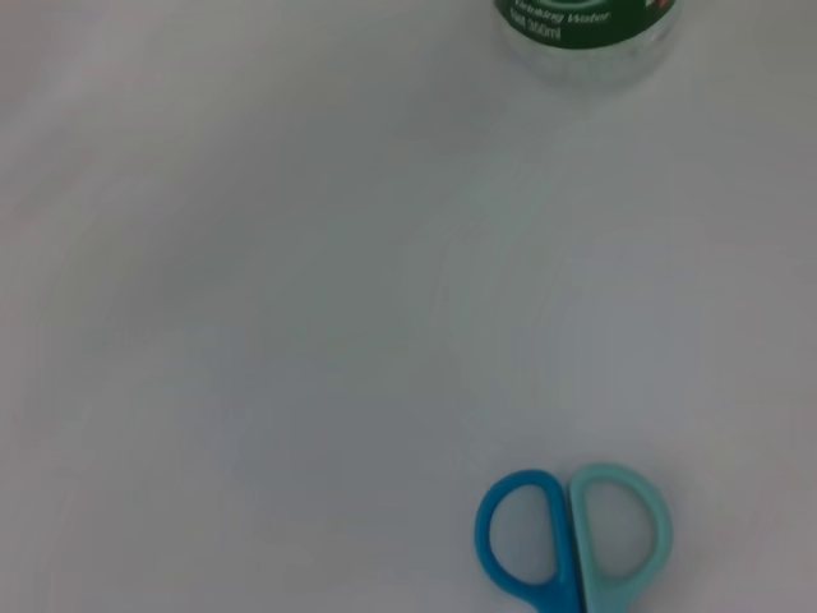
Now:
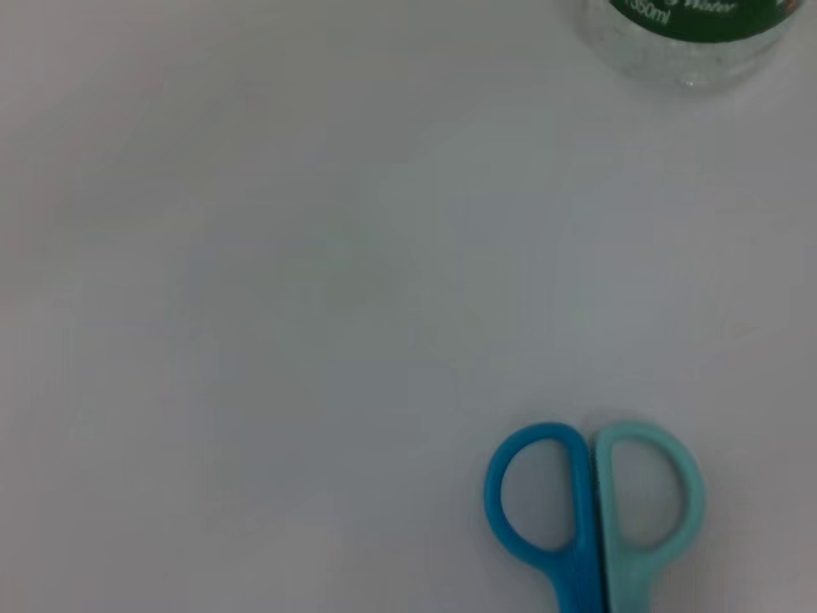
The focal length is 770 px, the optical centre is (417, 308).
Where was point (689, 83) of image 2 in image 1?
[606, 81]
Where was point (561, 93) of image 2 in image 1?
[499, 108]
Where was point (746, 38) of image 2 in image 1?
[634, 37]
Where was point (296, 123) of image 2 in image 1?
[283, 171]
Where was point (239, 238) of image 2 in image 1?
[248, 273]
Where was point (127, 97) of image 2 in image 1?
[144, 174]
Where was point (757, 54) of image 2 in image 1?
[655, 46]
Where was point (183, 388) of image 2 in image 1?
[218, 404]
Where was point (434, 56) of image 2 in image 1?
[389, 96]
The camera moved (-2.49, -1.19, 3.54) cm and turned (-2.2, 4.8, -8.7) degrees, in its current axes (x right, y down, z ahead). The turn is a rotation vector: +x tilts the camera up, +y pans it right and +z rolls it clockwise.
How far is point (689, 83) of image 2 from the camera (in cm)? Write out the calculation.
Match in image 1: (606, 81)
Lens distortion: small
With the camera's turn undone = (606, 81) rotated by (2.2, -4.8, 8.7) degrees = (575, 79)
Disparity in x = 575 - 689 = -114 px
Pixels from centre = 575 - 417 = 158 px
Depth = (focal length * move right - pixels from centre * move ahead) / disparity = (770 * (-2.49) - 158 * 3.54) / (-114) = (-1917.3 - 559.32) / (-114) = -2476.62 / (-114) = 21.7 cm
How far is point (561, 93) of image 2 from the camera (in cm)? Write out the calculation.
Match in image 1: (499, 108)
Lens distortion: small
With the camera's turn undone = (499, 108) rotated by (2.2, -4.8, 8.7) degrees = (467, 88)
Disparity in x = 467 - 561 = -94 px
Pixels from centre = 467 - 417 = 50 px
Depth = (focal length * move right - pixels from centre * move ahead) / disparity = (770 * (-2.49) - 50 * 3.54) / (-94) = (-1917.3 - 177) / (-94) = -2094.3 / (-94) = 22.3 cm
